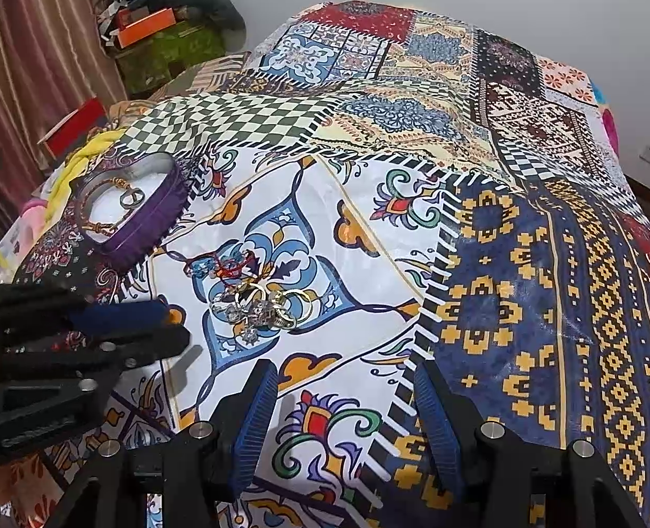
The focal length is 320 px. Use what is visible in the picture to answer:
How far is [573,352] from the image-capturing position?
0.10 m

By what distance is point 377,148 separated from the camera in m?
0.23

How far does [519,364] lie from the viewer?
11.2 cm

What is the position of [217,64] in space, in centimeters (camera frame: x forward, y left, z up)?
(93.4, 38.2, 70.6)

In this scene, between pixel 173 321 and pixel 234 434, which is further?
pixel 173 321

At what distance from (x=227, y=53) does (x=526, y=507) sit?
205.3 centimetres

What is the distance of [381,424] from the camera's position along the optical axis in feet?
0.36

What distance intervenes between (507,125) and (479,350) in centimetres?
42.7

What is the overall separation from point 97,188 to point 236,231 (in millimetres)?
152

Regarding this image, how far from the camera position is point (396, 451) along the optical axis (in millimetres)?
98

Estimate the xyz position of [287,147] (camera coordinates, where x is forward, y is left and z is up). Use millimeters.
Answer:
(235, 29, 90)

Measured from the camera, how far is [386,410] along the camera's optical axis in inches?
4.57

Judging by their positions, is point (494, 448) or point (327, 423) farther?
point (327, 423)

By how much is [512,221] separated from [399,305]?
0.08m

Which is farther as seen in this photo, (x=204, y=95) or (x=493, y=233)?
(x=204, y=95)

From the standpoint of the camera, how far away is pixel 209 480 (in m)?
0.06

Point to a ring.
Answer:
(132, 198)

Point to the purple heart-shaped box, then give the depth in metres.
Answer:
[154,215], 0.215 metres

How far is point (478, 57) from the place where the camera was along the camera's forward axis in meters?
0.48
